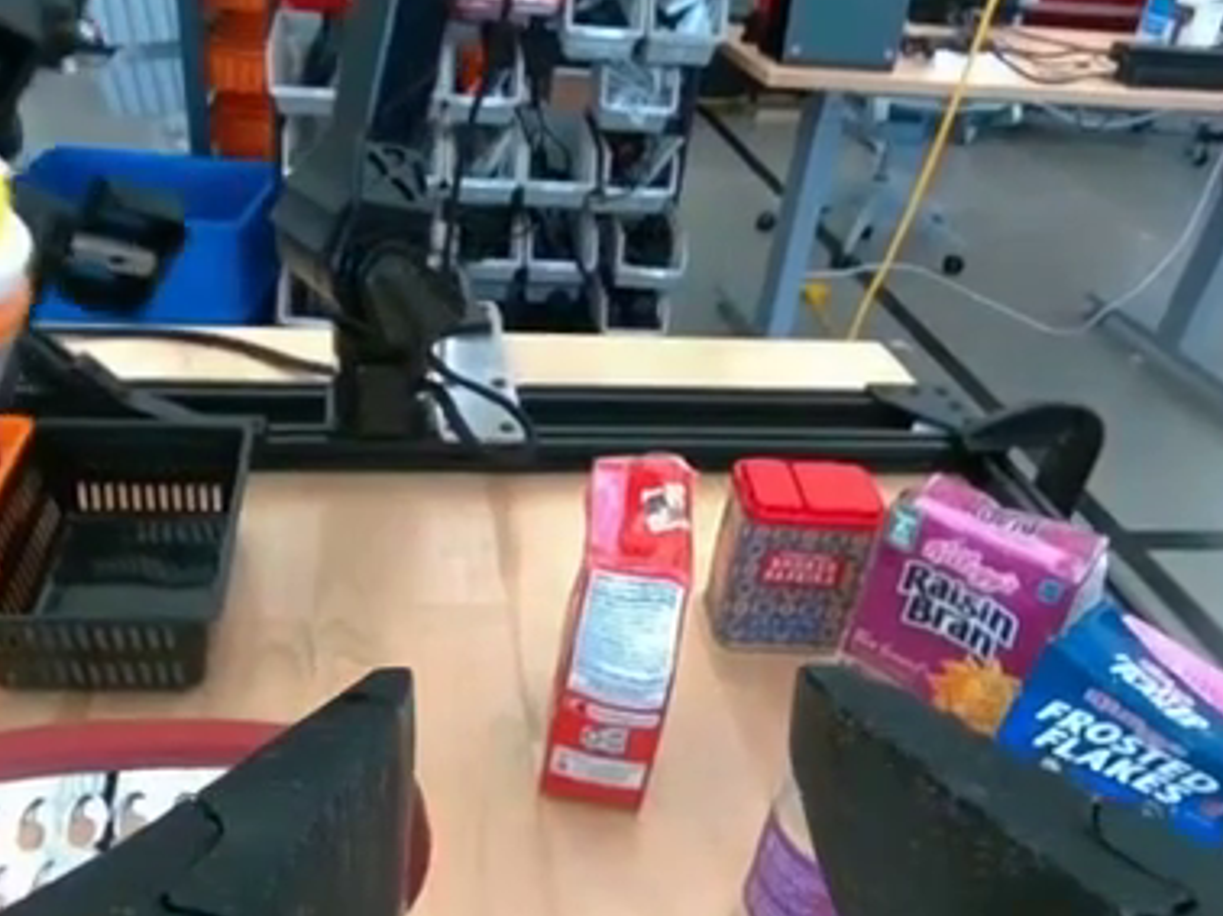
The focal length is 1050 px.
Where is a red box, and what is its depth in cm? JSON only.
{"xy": [794, 551], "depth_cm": 48.7}
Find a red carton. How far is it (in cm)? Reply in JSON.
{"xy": [616, 629], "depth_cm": 37.4}
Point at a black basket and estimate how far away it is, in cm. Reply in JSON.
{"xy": [121, 542], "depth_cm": 56.1}
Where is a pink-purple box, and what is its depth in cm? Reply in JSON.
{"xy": [975, 590], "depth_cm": 39.6}
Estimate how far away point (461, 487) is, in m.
0.621
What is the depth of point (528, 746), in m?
0.460
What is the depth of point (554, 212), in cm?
219.1
